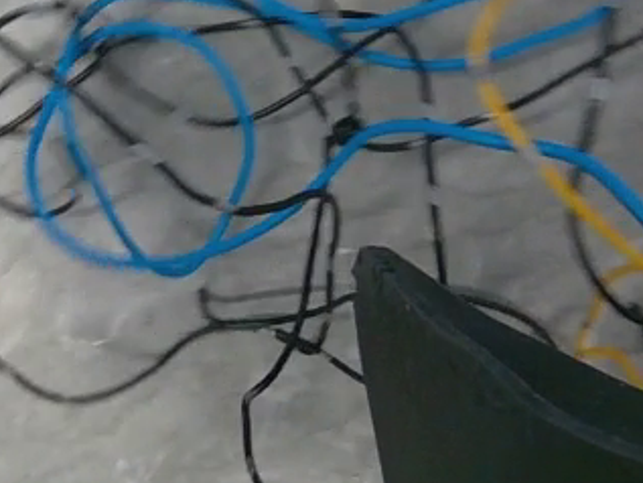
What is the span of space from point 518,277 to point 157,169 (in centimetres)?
7.5

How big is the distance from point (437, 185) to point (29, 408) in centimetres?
10.1

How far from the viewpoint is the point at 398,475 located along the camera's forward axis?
0.13 m

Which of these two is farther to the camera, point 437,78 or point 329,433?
point 329,433

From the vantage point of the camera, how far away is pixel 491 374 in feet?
0.31

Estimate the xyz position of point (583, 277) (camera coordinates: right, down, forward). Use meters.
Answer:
(0.051, 0.006, 0.187)

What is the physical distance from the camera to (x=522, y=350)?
0.10 metres

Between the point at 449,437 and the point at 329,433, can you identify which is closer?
the point at 449,437

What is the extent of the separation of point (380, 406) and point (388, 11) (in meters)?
0.07

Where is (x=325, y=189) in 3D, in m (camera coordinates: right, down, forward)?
(0.000, -0.010, 0.177)

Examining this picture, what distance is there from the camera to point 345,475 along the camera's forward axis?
20.2 cm

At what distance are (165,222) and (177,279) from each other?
0.50 inches

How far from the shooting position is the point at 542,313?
0.19 m

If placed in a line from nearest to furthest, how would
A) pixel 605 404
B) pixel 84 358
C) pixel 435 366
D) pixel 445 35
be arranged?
1. pixel 605 404
2. pixel 435 366
3. pixel 445 35
4. pixel 84 358

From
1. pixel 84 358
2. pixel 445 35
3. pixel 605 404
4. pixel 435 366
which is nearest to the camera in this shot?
pixel 605 404

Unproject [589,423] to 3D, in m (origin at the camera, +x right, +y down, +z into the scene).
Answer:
(0.022, 0.015, 0.081)

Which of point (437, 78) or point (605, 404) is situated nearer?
point (605, 404)

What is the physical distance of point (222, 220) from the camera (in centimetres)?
17.8

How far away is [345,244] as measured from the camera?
0.597ft

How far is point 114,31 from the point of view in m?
0.16

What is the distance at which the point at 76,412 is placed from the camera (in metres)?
0.19

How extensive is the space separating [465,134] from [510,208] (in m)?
0.02
